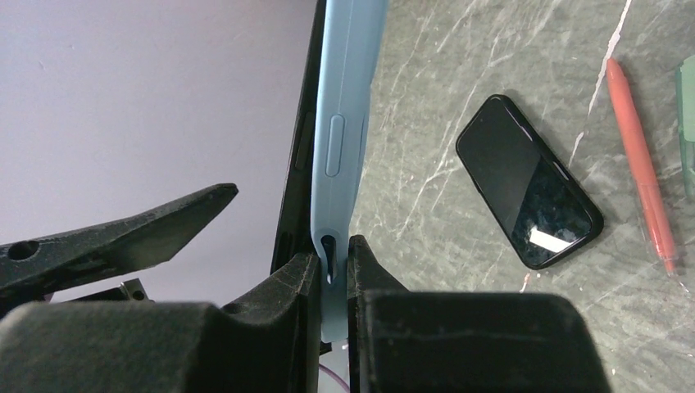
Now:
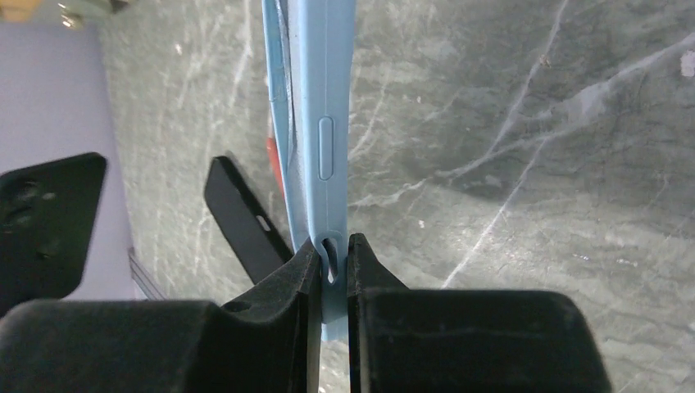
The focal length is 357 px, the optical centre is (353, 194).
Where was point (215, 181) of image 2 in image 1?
[487, 124]
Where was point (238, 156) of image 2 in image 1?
[527, 94]
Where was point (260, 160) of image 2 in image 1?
[571, 94]
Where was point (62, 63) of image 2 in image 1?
[305, 23]
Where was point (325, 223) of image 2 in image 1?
moved
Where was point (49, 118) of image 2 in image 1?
[284, 72]
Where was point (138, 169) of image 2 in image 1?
hidden
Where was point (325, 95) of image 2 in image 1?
moved
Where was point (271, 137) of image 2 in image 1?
[610, 60]
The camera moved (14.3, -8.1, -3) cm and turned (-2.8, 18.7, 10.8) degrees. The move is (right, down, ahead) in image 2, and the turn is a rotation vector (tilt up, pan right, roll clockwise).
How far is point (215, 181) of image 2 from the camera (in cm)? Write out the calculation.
Match in image 1: (487, 124)
Lens distortion: small
Without the rotation = (487, 124) rotated by (2.8, -18.7, -10.8) degrees = (350, 98)
Shift in x = 350 - 215 = 135 px
Pixels from centre = 350 - 353 = -3 px
Depth = (focal length * move right - pixels from centre * move ahead) / shift = (357 * 14.3 - (-3) * (-3)) / 135 = (5105.1 - 9) / 135 = 5096.1 / 135 = 37.7 cm
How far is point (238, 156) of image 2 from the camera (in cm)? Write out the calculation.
Match in image 1: (527, 94)
Lens distortion: small
Without the rotation = (527, 94) rotated by (2.8, -18.7, -10.8) degrees = (380, 66)
Shift in x = 380 - 238 = 142 px
Pixels from centre = 380 - 353 = 27 px
Depth = (focal length * move right - pixels from centre * move ahead) / shift = (357 * 14.3 - 27 * (-3)) / 142 = (5105.1 - (-81)) / 142 = 5186.1 / 142 = 36.5 cm
